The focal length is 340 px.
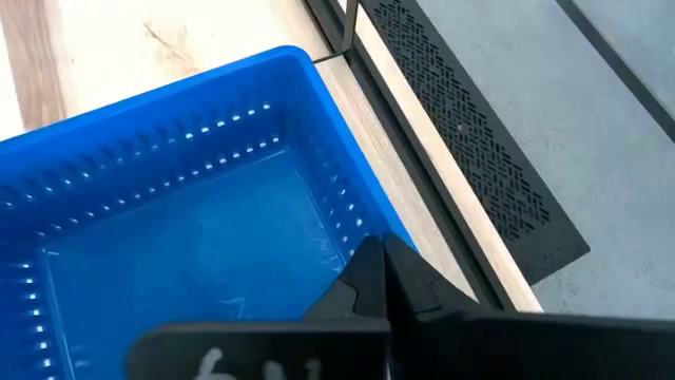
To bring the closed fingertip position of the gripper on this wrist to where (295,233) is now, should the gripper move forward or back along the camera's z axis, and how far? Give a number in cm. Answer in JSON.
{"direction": "forward", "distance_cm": 6.2}

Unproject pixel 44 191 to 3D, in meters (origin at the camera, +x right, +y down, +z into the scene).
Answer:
(-0.121, 0.000, 0.138)

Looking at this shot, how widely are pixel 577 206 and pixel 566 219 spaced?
0.79 m

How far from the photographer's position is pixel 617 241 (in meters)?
1.15

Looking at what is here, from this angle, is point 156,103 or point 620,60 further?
point 620,60

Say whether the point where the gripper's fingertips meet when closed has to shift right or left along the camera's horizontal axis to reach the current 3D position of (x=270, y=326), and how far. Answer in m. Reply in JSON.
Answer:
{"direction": "left", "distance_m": 0.018}

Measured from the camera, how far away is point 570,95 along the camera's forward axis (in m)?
1.35

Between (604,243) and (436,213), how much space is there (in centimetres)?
124.7

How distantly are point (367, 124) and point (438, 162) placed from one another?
0.06 meters

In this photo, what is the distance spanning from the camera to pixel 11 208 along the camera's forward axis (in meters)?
0.14

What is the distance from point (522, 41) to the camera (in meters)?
1.44

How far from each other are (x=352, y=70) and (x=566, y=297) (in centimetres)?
115.5

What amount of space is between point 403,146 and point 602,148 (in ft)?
4.62

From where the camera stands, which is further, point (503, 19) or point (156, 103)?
point (503, 19)

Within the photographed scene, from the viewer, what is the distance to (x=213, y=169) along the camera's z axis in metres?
0.17

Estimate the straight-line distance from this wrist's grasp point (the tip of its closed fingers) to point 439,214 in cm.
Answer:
12.1

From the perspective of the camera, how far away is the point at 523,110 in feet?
4.30

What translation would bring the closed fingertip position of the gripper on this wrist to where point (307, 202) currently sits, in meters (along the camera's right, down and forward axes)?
(-0.029, -0.014, 0.067)

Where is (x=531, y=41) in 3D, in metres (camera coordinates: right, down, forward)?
(0.802, -0.642, 1.441)

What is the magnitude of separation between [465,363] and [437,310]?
15 mm

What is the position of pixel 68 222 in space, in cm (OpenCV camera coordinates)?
(-12.7, 1.4, 15.7)

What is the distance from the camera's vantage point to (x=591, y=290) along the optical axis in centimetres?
108.0

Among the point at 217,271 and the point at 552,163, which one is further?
the point at 552,163

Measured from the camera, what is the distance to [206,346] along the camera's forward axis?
3.4 centimetres

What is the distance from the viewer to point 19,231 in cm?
14.7

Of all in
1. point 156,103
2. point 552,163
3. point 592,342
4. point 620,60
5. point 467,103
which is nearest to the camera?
point 592,342

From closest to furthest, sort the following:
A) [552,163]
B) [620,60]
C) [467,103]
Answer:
[467,103]
[552,163]
[620,60]
